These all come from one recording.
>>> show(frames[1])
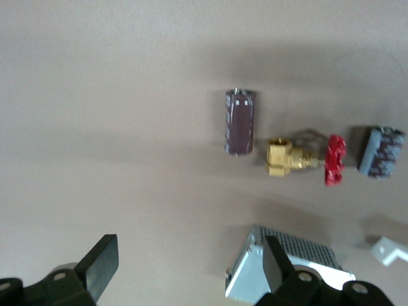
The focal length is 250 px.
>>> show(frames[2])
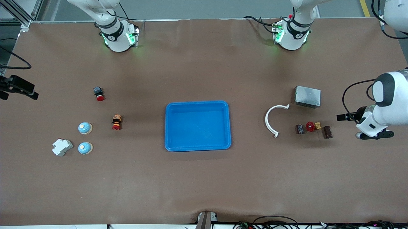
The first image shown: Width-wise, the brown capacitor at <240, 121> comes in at 0.03m.
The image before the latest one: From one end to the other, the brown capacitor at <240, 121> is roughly 0.07m.
